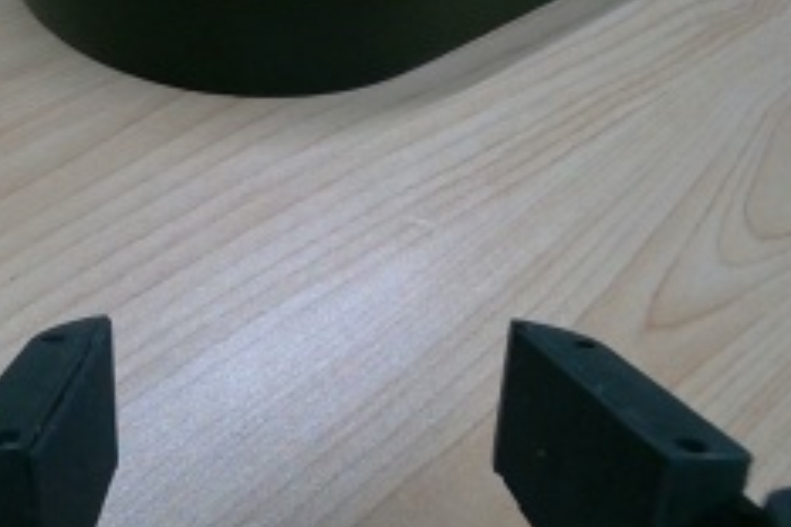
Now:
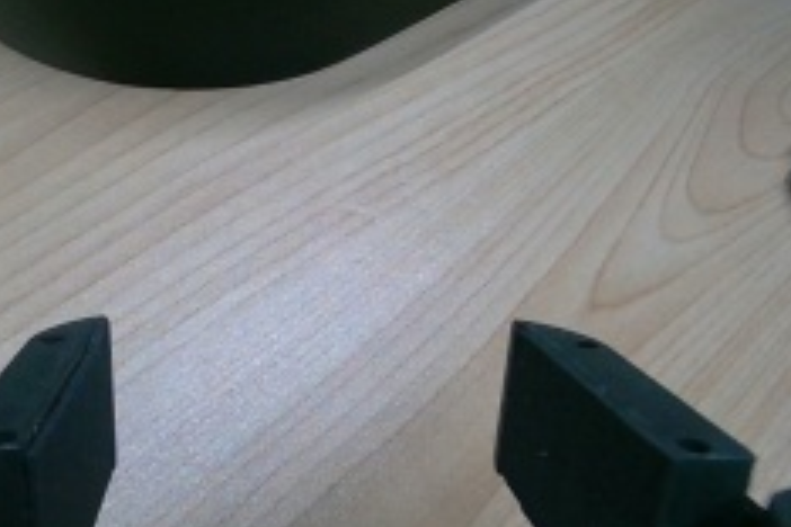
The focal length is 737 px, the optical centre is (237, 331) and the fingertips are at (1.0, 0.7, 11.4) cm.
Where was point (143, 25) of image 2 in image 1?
[209, 32]
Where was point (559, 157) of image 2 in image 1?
[616, 177]
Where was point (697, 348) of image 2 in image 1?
[754, 372]
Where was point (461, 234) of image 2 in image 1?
[519, 250]
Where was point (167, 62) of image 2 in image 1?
[228, 69]
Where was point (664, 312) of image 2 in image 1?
[721, 335]
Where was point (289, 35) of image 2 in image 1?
[350, 47]
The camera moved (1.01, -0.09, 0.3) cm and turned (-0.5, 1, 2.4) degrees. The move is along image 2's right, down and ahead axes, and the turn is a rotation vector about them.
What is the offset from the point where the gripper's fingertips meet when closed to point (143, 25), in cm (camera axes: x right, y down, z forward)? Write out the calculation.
Same point in image 1: (209, 32)
Lens distortion: small
Without the rotation = (209, 32) rotated by (0.5, -1, -2.4) degrees = (183, 26)
Disparity in x = 183 - 143 = 40 px
Pixels from centre = 183 - 237 = -54 px
Depth = (focal length * move right - pixels from centre * move ahead) / disparity = (737 * 1.01 - (-54) * 0.3) / 40 = (744.37 - (-16.2)) / 40 = 760.57 / 40 = 19.0 cm
Right of the camera = (x - centre x) * depth / focal length = (143 - 237) * 19.0 / 737 = -2.4 cm
Down from the camera = (y - centre y) * depth / focal length = (25 - 331) * 19.0 / 737 = -7.9 cm
From the fingertips = (right, down, depth) - fingertips = (-2.4, -7.9, 19.0) - (1.0, 0.7, 11.4) = (-3.4, -8.6, 7.6) cm
Between the fingers? no
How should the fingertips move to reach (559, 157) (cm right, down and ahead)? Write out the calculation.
Same point in image 1: (616, 177)
Lens distortion: small
Without the rotation = (616, 177) rotated by (0.5, -1, -2.4) degrees = (594, 156)
Disparity in x = 594 - 559 = 35 px
Pixels from centre = 594 - 237 = 357 px
Depth = (focal length * move right - pixels from centre * move ahead) / disparity = (737 * 1.01 - 357 * 0.3) / 35 = (744.37 - 107.1) / 35 = 637.27 / 35 = 18.2 cm
Right of the camera = (x - centre x) * depth / focal length = (559 - 237) * 18.2 / 737 = 8.0 cm
Down from the camera = (y - centre y) * depth / focal length = (157 - 331) * 18.2 / 737 = -4.3 cm
From the fingertips = (right, down, depth) - fingertips = (8.0, -4.3, 18.2) - (1.0, 0.7, 11.4) = (7.0, -5.0, 6.8) cm
Between the fingers? no
